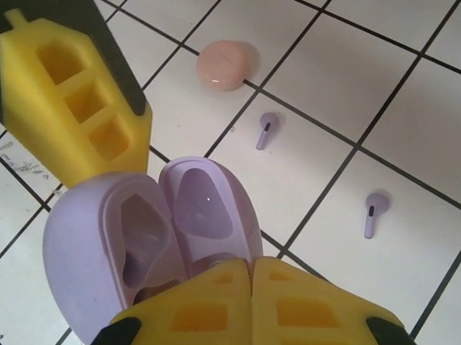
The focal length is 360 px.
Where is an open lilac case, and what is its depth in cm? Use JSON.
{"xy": [147, 233], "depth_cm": 8.5}
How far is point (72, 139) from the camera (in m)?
0.09
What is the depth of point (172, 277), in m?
0.09
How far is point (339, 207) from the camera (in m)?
0.28
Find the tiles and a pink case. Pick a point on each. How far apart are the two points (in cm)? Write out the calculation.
Tiles: at (427, 4), depth ≈ 32.4 cm
Pink case: at (224, 64), depth ≈ 32.4 cm
Offset in the image plane ≈ 19.0 cm
Depth offset = 32.4 − 32.4 = 0.0 cm
Distance = √(offset in the image plane² + depth offset²) = √(19.0² + 0.0²) = 19.0 cm
